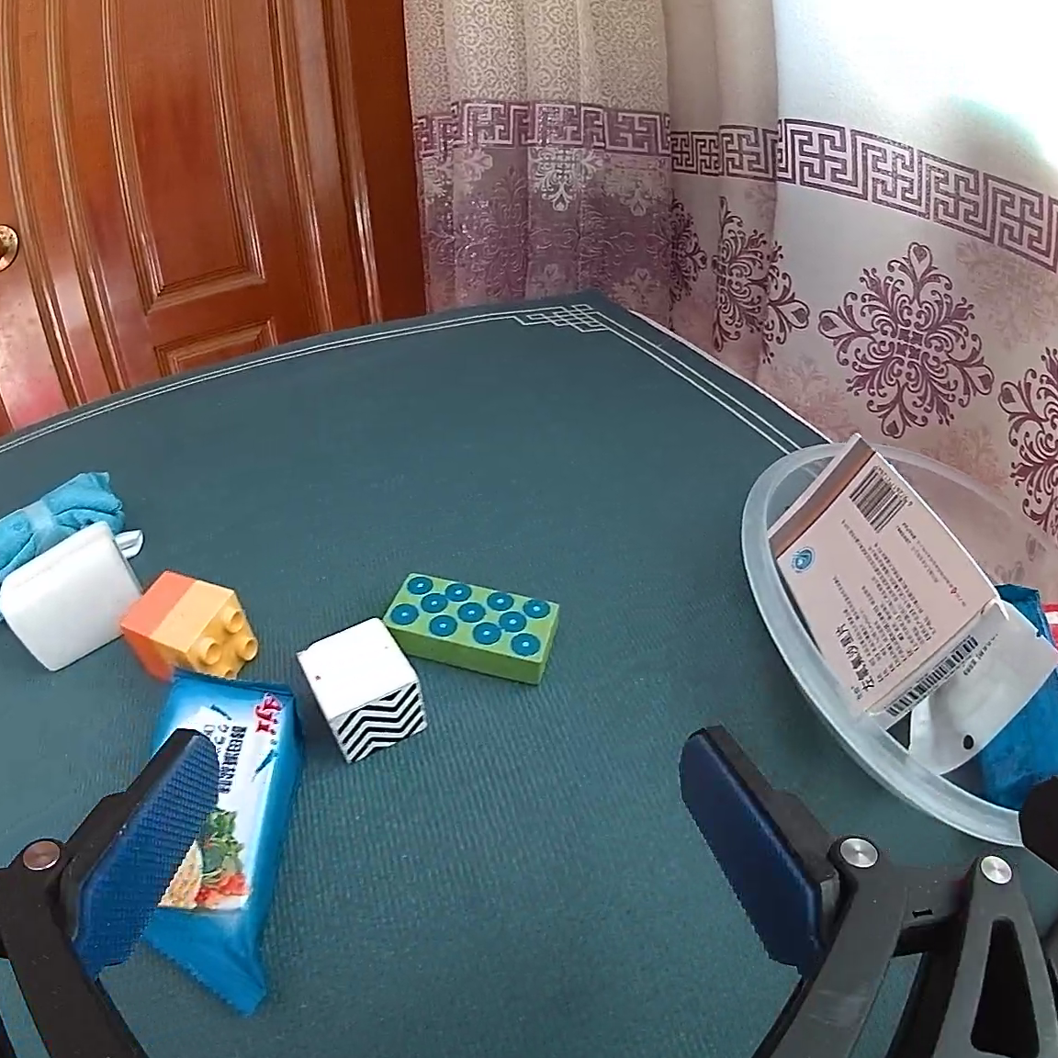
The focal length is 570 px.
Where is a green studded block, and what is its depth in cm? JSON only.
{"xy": [497, 634], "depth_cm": 19.6}
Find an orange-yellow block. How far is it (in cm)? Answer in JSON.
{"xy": [185, 621], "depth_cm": 18.7}
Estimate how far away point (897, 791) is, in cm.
11.6
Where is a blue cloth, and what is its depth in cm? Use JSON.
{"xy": [84, 500], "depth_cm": 24.7}
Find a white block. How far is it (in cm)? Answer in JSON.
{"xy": [359, 675], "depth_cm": 16.8}
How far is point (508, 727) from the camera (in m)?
0.18
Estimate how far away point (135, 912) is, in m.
0.07
